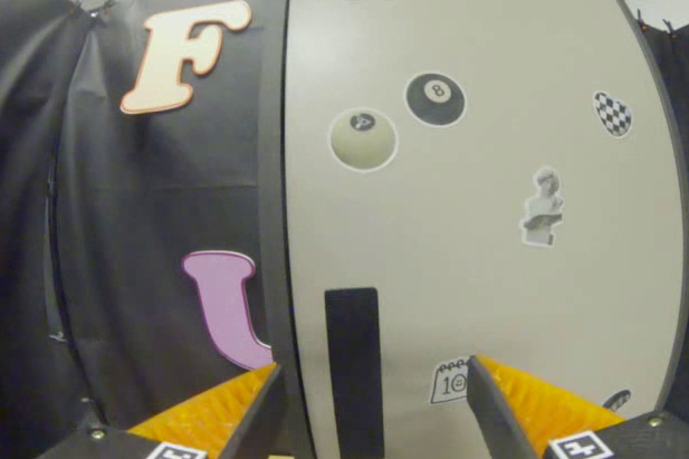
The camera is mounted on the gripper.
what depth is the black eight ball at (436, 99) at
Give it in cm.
Approximately 22.4 centimetres

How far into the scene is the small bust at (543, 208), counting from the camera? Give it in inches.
Approximately 8.9 inches

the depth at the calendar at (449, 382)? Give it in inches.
Approximately 8.2 inches

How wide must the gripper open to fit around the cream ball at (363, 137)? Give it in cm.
Approximately 4.0 centimetres

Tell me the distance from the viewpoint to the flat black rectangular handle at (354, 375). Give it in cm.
Approximately 20.0 centimetres

